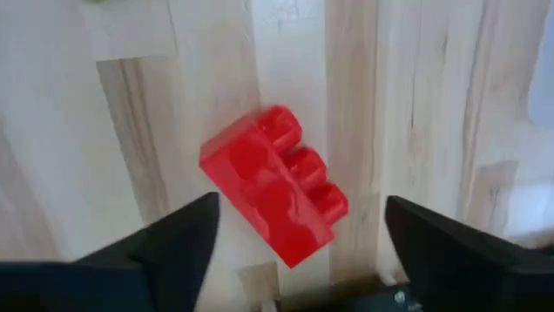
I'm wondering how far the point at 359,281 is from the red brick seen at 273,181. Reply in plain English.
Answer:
The distance from the red brick seen at 273,181 to the point at 359,281 is 152 mm.
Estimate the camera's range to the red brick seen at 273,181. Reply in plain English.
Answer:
The range from the camera to the red brick seen at 273,181 is 157 mm.
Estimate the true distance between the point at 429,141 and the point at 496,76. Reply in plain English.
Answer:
Going straight from the point at 429,141 to the point at 496,76 covers 68 mm.
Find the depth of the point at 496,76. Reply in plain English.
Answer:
The range from the camera to the point at 496,76 is 209 mm.
